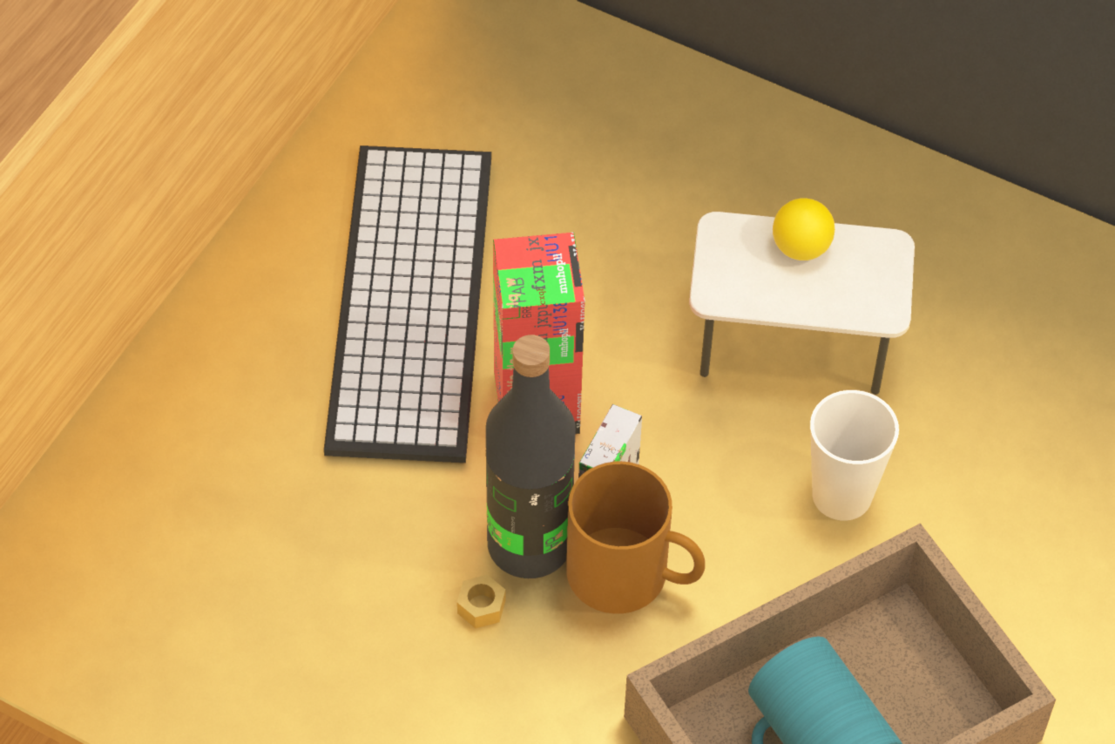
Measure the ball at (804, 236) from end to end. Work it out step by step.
True size ≈ 5.5 cm
Opposite edges: (804, 199), (804, 260)
Apparent size = 260 - 199 = 61 px
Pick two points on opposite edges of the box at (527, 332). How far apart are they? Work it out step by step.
True size ≈ 7.9 cm
Opposite edges: (494, 332), (583, 332)
Apparent size = 583 - 494 = 89 px
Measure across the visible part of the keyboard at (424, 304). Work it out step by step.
True size ≈ 13.0 cm
Opposite edges: (341, 298), (478, 309)
Apparent size = sqrt((478 - 341)^2 + (309 - 298)^2) = 137 px
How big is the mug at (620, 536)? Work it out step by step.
True size ≈ 13.4 cm
Opposite edges: (588, 471), (652, 601)
Apparent size = sqrt((652 - 588)^2 + (601 - 471)^2) = 145 px
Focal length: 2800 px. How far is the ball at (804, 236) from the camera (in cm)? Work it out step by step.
Depth = focal length * true size / apparent size = 2800 * 5.5 / 61 = 252.5 cm
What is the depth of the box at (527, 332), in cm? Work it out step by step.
Depth = focal length * true size / apparent size = 2800 * 7.9 / 89 = 248.5 cm
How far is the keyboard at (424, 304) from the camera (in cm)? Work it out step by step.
Depth = focal length * true size / apparent size = 2800 * 13.0 / 137 = 265.7 cm
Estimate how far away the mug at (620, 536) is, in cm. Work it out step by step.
Depth = focal length * true size / apparent size = 2800 * 13.4 / 145 = 258.8 cm
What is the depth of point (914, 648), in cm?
245.5
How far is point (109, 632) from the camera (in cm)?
245.7
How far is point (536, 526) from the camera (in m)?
2.421
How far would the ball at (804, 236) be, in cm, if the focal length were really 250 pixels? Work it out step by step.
Depth = focal length * true size / apparent size = 250 * 5.5 / 61 = 22.5 cm
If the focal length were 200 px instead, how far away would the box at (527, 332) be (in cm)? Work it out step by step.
Depth = focal length * true size / apparent size = 200 * 7.9 / 89 = 17.8 cm
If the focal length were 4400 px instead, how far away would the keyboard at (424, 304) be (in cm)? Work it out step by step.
Depth = focal length * true size / apparent size = 4400 * 13.0 / 137 = 417.5 cm
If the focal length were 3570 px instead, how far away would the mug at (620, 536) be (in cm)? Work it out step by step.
Depth = focal length * true size / apparent size = 3570 * 13.4 / 145 = 329.9 cm
